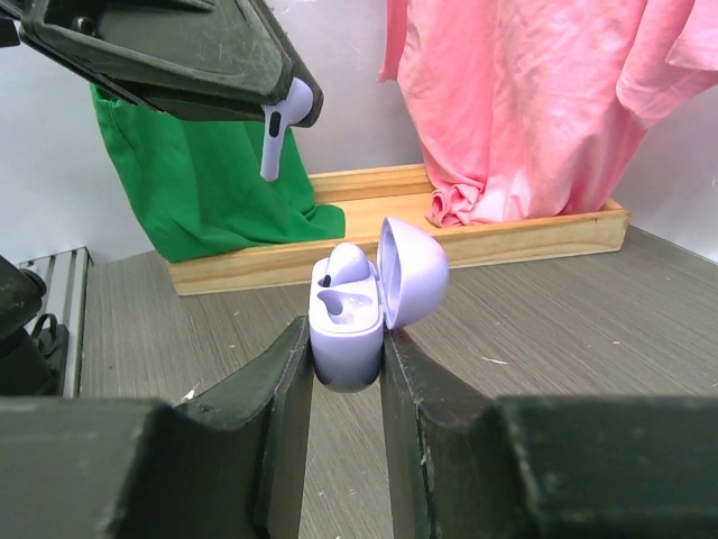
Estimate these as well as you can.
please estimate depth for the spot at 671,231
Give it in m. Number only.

0.585

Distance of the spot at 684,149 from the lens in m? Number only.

0.543

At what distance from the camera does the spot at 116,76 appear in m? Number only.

0.146

